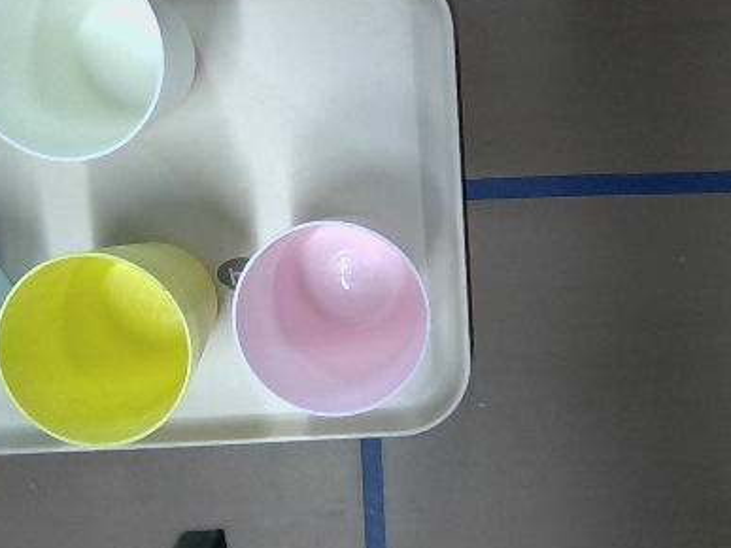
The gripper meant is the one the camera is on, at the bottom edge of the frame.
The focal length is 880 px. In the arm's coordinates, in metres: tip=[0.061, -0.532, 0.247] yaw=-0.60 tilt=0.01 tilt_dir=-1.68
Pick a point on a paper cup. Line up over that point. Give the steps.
Paper cup: at (101, 337)
Going straight down, the gripper lands at: (464, 291)
Gap right in the picture ~ -0.165 m
Gap up in the picture ~ -0.014 m
Picture right, in the arm's axes = (cos(yaw), sin(yaw)) = (cos(-0.60), sin(-0.60)) = (0.825, -0.565)
Picture up, in the arm's axes = (-sin(yaw), cos(yaw)) = (0.565, 0.825)
Move = gap right * picture right + gap up * picture up = -0.165 * (0.825, -0.565) + (-0.014) * (0.565, 0.825) = (-0.144, 0.082) m
Target = tip + move = (0.061, -0.532) + (-0.144, 0.082) = (-0.083, -0.450) m
Length of the move = sqrt((-0.144)**2 + 0.082**2) = 0.166 m
Already lined up (within 0.02 m)? 0.166 >= 0.02, so no
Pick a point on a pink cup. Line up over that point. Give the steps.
Pink cup: at (331, 308)
Going straight down, the gripper lands at: (464, 291)
Gap right in the picture ~ -0.063 m
Gap up in the picture ~ -0.008 m
Picture right, in the arm's axes = (cos(yaw), sin(yaw)) = (cos(-0.60), sin(-0.60)) = (0.825, -0.565)
Picture up, in the arm's axes = (-sin(yaw), cos(yaw)) = (0.565, 0.825)
Move = gap right * picture right + gap up * picture up = -0.063 * (0.825, -0.565) + (-0.008) * (0.565, 0.825) = (-0.056, 0.029) m
Target = tip + move = (0.061, -0.532) + (-0.056, 0.029) = (0.005, -0.503) m
Length of the move = sqrt((-0.056)**2 + 0.029**2) = 0.063 m
Already lined up (within 0.02 m)? 0.063 >= 0.02, so no
